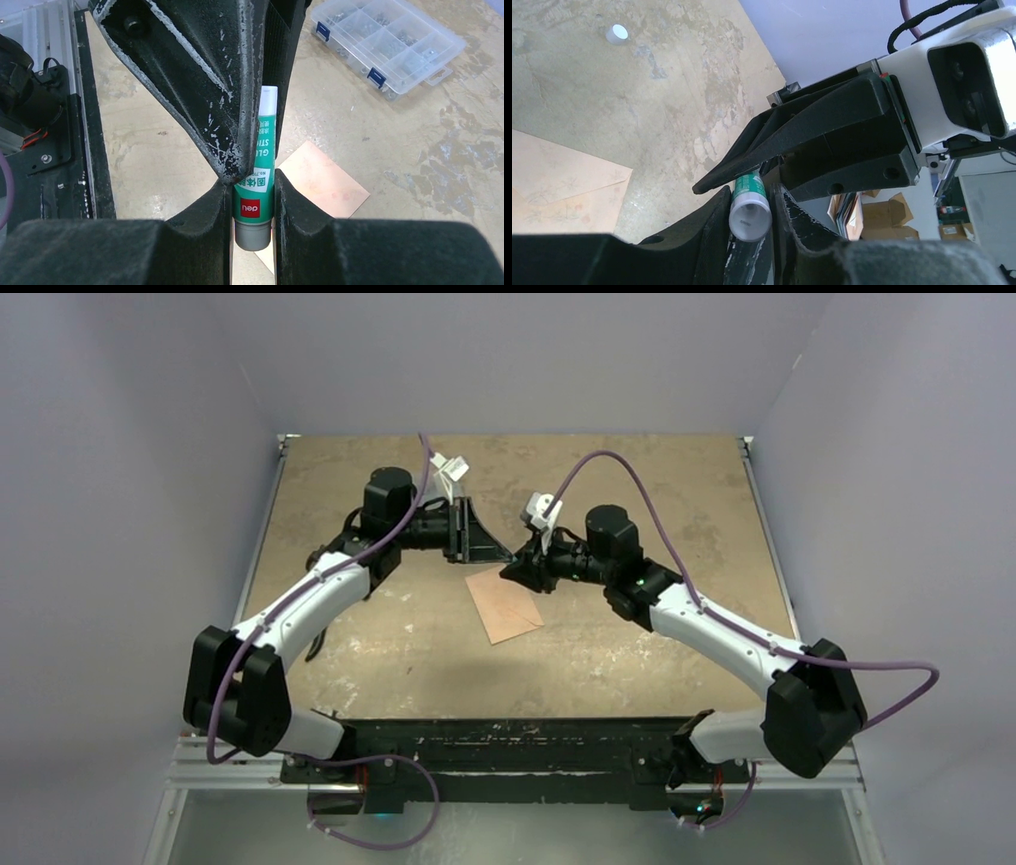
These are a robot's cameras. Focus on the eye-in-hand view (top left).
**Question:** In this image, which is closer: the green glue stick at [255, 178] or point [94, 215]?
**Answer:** The green glue stick at [255, 178].

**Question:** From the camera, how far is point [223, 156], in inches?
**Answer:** 3.9 in.

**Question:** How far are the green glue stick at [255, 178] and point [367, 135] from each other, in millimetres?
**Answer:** 311 mm.

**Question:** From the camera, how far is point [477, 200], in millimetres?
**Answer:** 328 mm.

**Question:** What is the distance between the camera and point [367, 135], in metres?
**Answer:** 0.375 m.

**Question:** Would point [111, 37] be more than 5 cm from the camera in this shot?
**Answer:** Yes.

